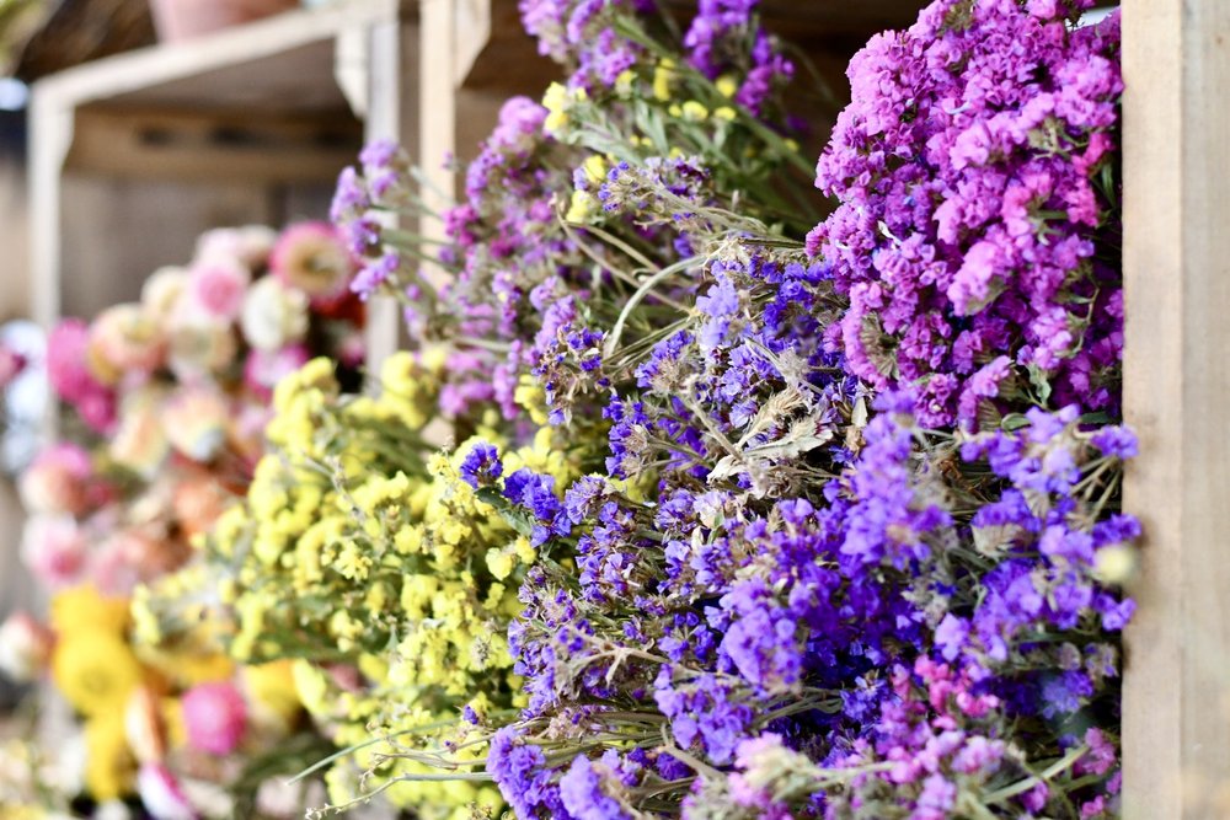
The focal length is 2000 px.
What's the z-distance of the wooden plank @ (214, 145) from the camera? -> 4.4 feet
